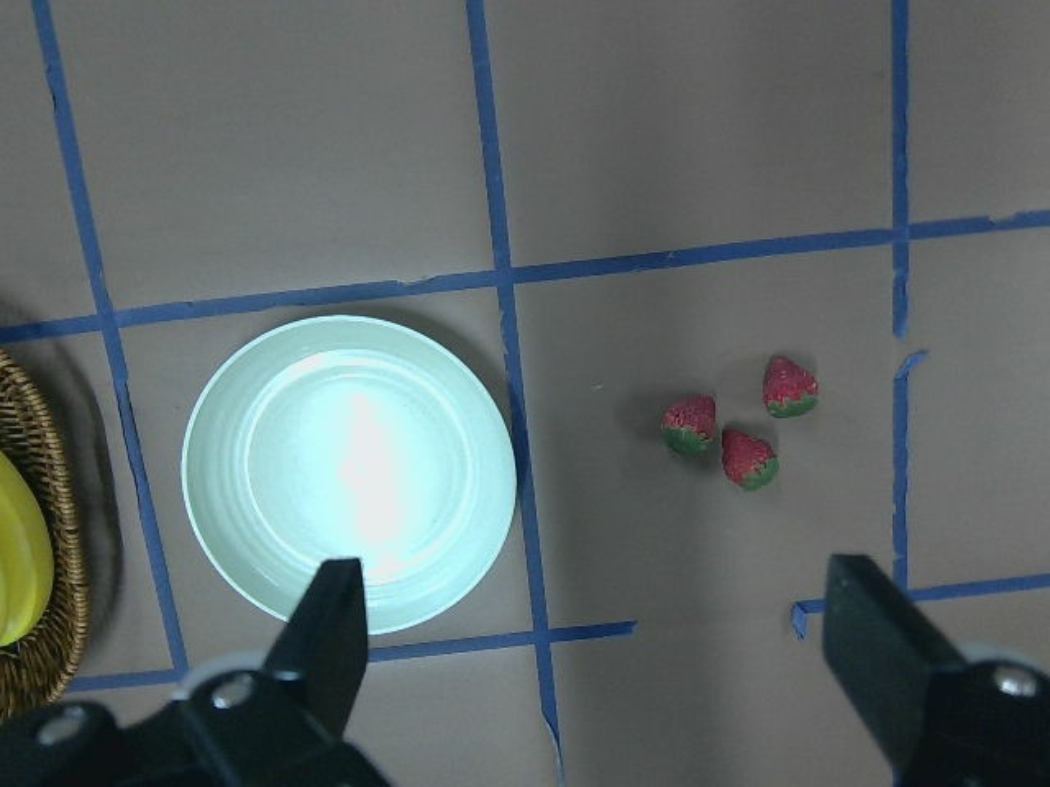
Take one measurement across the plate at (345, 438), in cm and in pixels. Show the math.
Real span: about 19.6 cm
Opposite edges: (184, 446), (513, 498)
Span in pixels = sqrt((513 - 184)^2 + (498 - 446)^2) = 333 px
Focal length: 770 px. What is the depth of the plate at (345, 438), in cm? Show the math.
Distance = focal length * real span / span in pixels = 770 * 19.6 / 333 = 45.3 cm
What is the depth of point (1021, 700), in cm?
9.5
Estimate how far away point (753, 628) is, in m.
0.51
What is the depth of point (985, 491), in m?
0.49
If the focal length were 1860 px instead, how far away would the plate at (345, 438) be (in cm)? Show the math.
Distance = focal length * real span / span in pixels = 1860 * 19.6 / 333 = 109.5 cm
